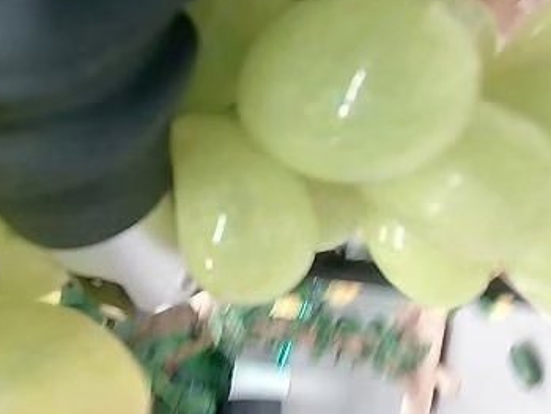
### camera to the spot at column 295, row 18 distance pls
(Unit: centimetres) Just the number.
6.8

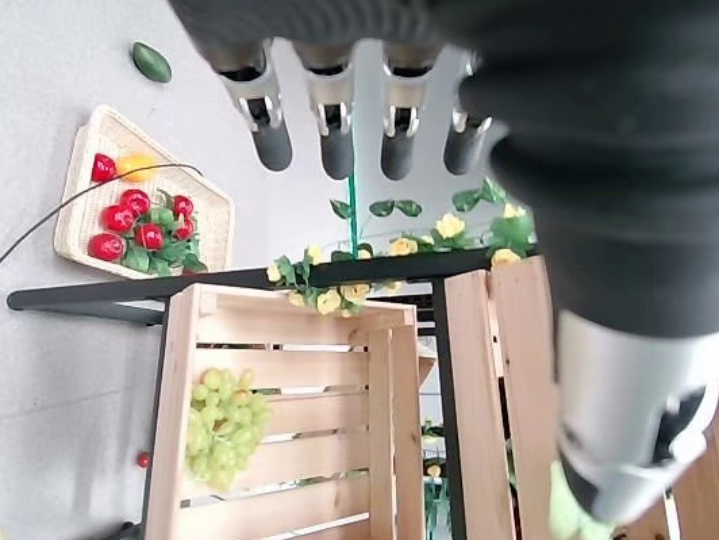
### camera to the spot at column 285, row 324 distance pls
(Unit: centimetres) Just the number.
66.9

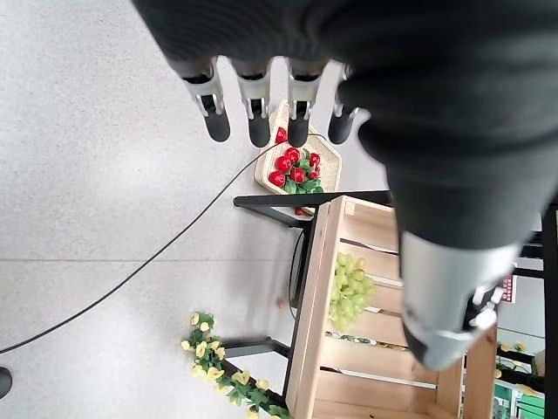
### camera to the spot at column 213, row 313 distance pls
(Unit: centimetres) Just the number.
90.8

